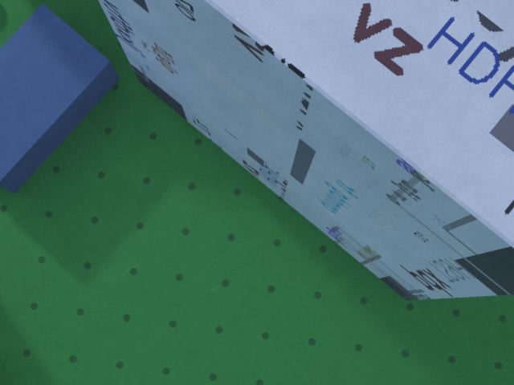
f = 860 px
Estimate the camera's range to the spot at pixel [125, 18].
Maybe 29.8 cm.
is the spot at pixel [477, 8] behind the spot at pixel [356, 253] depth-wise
no
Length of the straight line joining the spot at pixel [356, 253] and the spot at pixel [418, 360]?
roughly 6.1 cm
